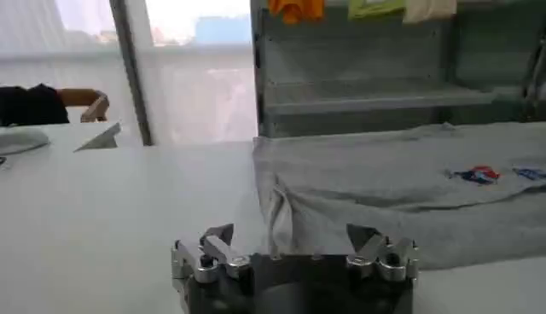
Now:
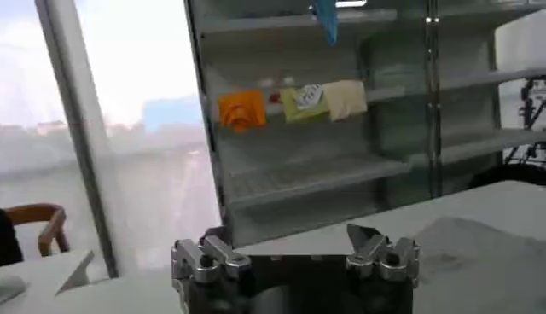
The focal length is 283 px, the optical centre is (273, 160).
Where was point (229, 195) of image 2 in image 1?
[267, 100]
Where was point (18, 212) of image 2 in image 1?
[67, 94]
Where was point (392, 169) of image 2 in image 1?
[466, 97]
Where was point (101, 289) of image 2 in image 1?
[116, 153]
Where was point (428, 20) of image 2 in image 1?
out of view
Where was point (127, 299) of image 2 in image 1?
[138, 165]
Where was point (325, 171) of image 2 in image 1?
[382, 91]
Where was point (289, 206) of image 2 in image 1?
[333, 127]
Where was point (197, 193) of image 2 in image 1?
[237, 101]
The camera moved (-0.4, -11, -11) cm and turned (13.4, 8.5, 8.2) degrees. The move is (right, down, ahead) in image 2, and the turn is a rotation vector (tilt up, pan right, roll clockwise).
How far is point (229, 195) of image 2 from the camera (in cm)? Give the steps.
Same point in image 1: (267, 100)
Lens distortion: small
Without the rotation = (267, 100) rotated by (-13.4, -8.5, -8.2) degrees = (221, 171)
Parallax in y = 171 - 195 = -24 px
Pixels from centre = 171 - 160 = 11 px
Depth = (focal length * move down - pixels from centre * move ahead) / parallax = (283 * (-11) - 11 * (-11)) / (-24) = (-3113 - (-121)) / (-24) = -2992 / (-24) = 124.7 cm
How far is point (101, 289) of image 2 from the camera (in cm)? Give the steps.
Same point in image 1: (116, 153)
Lens distortion: small
Without the rotation = (116, 153) rotated by (-13.4, -8.5, -8.2) degrees = (55, 252)
Parallax in x = 55 - 101 = -46 px
Pixels from centre = 55 - 273 = -218 px
Depth = (focal length * move right - pixels from centre * move ahead) / parallax = (283 * (-0.4) - (-218) * (-11)) / (-46) = (-113.2 - 2398) / (-46) = -2511.2 / (-46) = 54.6 cm
